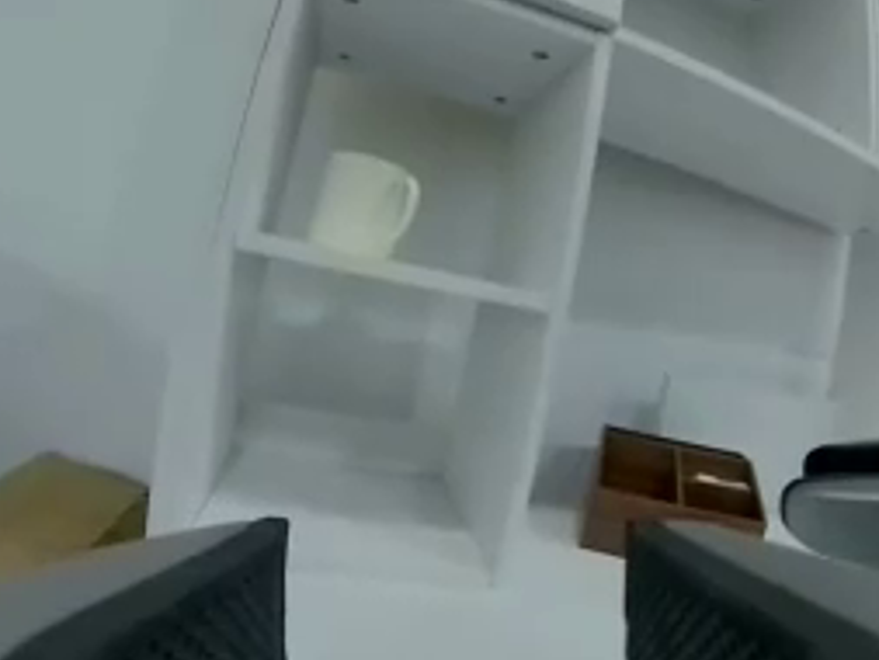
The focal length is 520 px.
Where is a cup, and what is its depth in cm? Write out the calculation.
Pixel: (359, 206)
Edges: (348, 258), (381, 159)
Span in the image = √((381 − 348)² + (258 − 159)²) = 104 px
Real span ≈ 9.2 cm
Depth = focal length × real span ÷ span in the image = 520 × 9.2 ÷ 104 = 46.0 cm
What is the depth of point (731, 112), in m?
0.523
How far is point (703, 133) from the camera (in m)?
0.591
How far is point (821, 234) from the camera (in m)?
0.824
